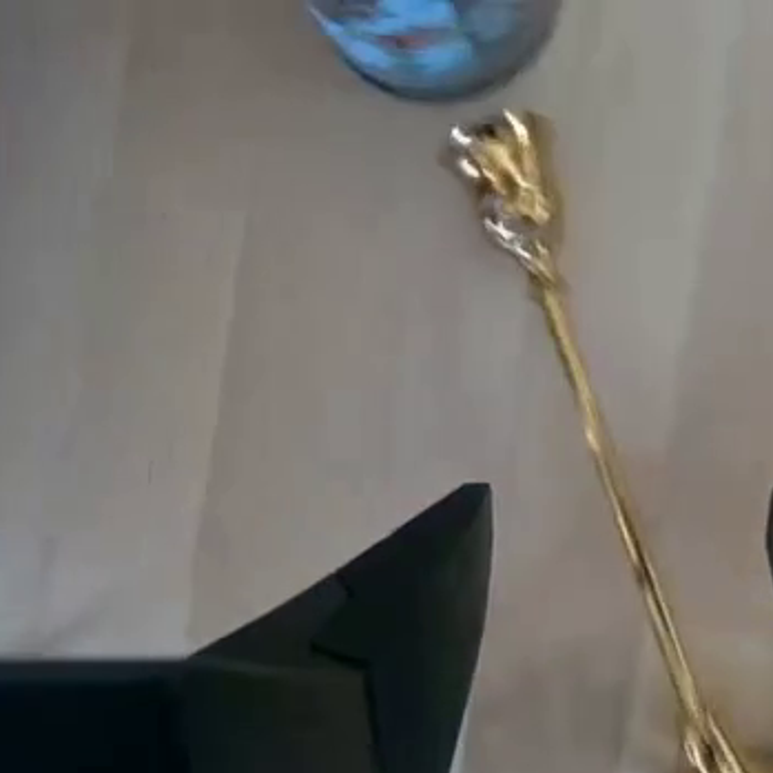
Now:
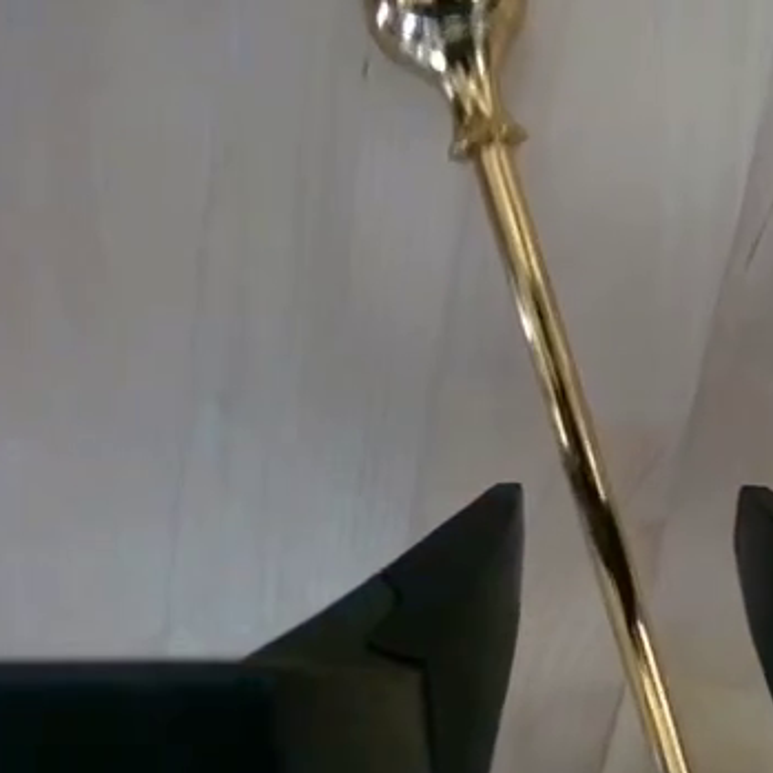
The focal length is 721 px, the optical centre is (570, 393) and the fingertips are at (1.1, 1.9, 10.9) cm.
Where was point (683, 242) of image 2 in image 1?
[654, 349]
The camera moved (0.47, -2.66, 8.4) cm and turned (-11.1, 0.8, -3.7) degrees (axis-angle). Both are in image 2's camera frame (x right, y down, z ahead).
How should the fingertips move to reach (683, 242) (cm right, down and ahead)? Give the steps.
In image 1: (654, 349)
Lens distortion: small
Without the rotation = (654, 349) rotated by (11.1, -0.8, 3.7) degrees = (654, 211)
Disparity in y = 211 - 242 = -31 px
Pixels from centre = 211 - 393 = -182 px
Depth = (focal length * move down - pixels from centre * move ahead) / disparity = (721 * (-2.66) - (-182) * 8.4) / (-31) = (-1917.86 - (-1528.8)) / (-31) = -389.06 / (-31) = 12.6 cm
Right of the camera = (x - centre x) * depth / focal length = (683 - 570) * 12.6 / 721 = 2.0 cm
Down from the camera = (y - centre y) * depth / focal length = (242 - 393) * 12.6 / 721 = -2.6 cm
From the fingertips = (right, down, depth) - fingertips = (2.0, -2.6, 12.6) - (1.1, 1.9, 10.9) = (0.9, -4.5, 1.7) cm
Between the fingers? no
